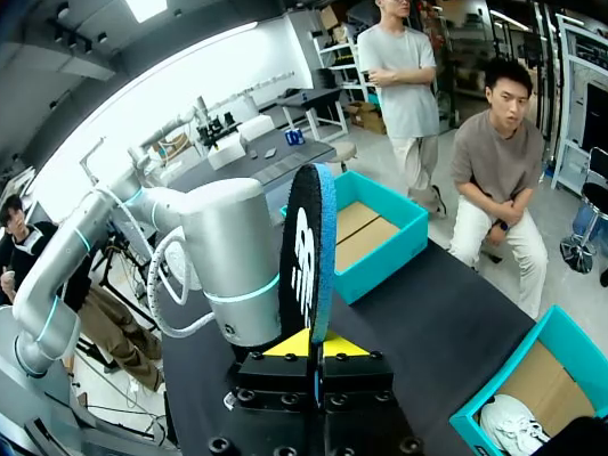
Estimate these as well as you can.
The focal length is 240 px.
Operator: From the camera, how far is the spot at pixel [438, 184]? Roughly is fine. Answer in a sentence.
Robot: I'd say 2.1m.
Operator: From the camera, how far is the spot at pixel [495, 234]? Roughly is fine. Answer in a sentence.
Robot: I'd say 0.8m.
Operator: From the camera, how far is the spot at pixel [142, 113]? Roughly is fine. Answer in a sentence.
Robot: I'd say 3.3m.
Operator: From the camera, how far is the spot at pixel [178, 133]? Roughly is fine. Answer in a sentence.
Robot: I'd say 3.7m.
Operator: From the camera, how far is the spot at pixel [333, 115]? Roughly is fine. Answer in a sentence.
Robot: I'd say 3.7m.
